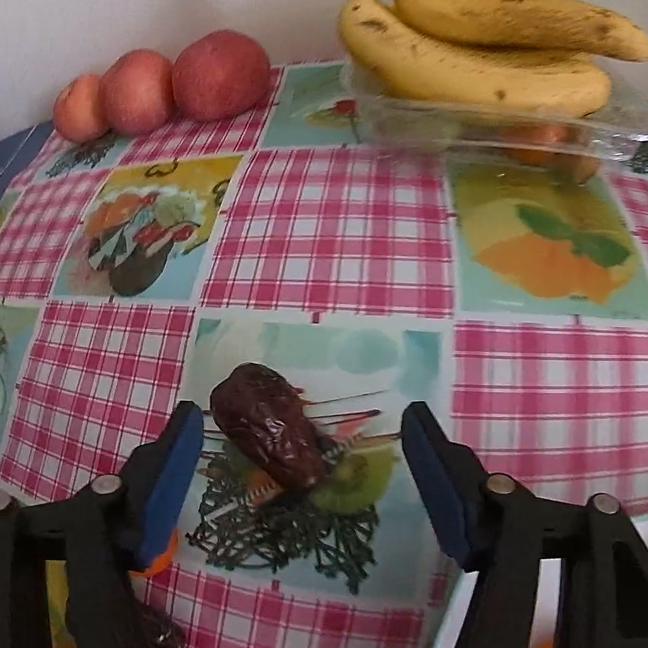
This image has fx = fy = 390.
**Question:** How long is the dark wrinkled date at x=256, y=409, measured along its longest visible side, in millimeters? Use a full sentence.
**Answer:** Along its longest axis, the dark wrinkled date at x=256, y=409 measures 52 millimeters.

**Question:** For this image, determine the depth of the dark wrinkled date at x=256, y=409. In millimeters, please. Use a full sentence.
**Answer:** The camera is separated from the dark wrinkled date at x=256, y=409 by 136 millimeters.

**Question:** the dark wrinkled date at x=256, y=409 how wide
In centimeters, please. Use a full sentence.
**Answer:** The dark wrinkled date at x=256, y=409 has a width of 3.0 centimeters.

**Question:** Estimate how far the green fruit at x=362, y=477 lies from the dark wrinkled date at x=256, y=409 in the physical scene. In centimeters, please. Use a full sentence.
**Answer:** The straight-line distance between the dark wrinkled date at x=256, y=409 and the green fruit at x=362, y=477 is 5.2 centimeters.

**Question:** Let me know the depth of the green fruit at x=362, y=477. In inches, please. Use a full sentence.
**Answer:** The distance between the lens and the green fruit at x=362, y=477 is 5.7 inches.

